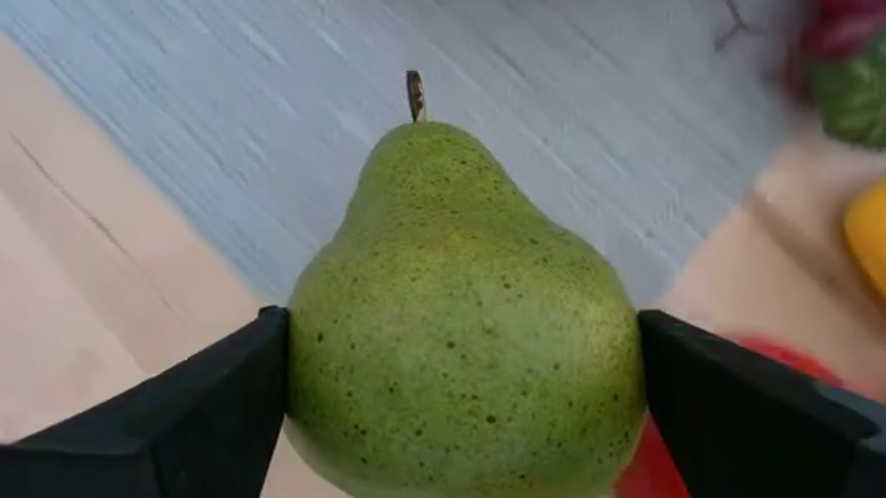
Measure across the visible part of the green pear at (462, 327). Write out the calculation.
True size ~ 6.7 cm
Edges: (321, 251), (640, 424)
Size in the image = sqrt((640 - 321)**2 + (424 - 251)**2) = 363 px
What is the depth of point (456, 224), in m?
0.10
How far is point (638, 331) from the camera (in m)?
0.10
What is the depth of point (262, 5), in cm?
22.4
